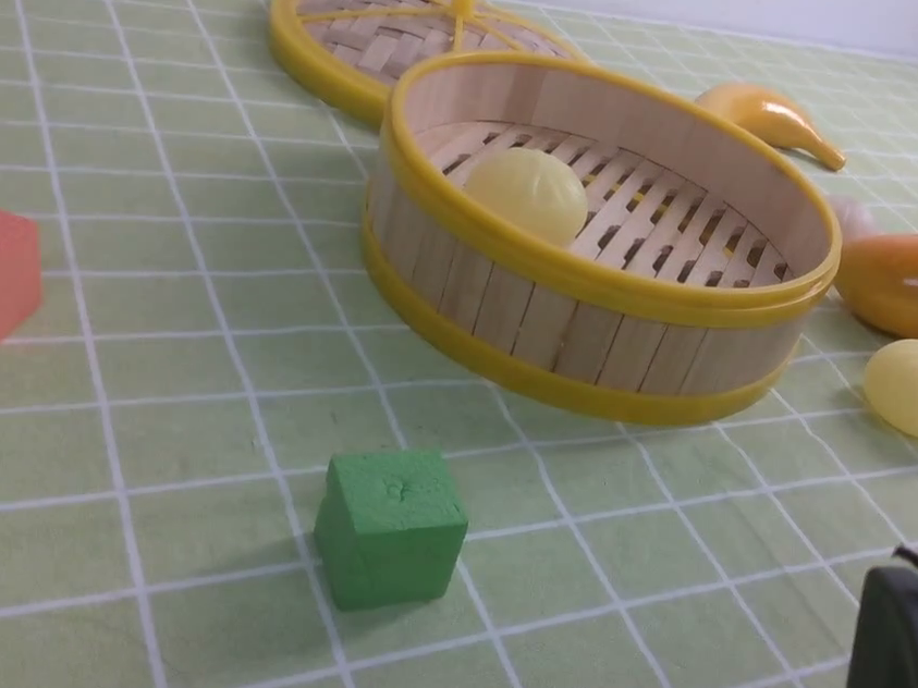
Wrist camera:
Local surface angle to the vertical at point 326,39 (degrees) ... 84
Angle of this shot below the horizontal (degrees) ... 35
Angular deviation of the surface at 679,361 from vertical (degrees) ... 2
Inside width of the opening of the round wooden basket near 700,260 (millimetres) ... 206
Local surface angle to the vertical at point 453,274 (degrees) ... 3
